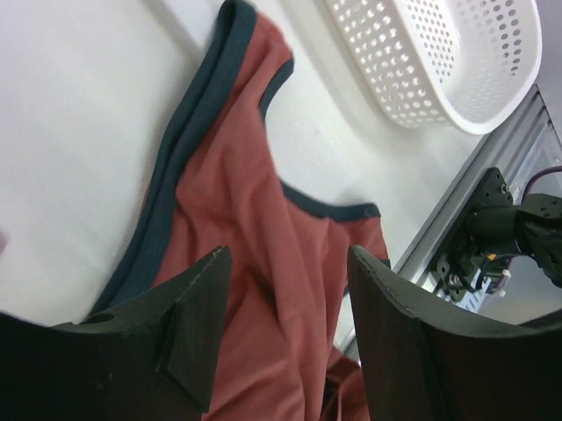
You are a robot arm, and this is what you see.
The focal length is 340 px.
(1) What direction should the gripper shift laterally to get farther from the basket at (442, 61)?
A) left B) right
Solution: A
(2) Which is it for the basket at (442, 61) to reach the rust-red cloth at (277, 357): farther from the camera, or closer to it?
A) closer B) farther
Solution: A
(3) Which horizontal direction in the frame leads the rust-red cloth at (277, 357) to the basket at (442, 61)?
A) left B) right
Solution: B
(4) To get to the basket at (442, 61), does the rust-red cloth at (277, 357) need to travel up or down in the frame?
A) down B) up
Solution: B
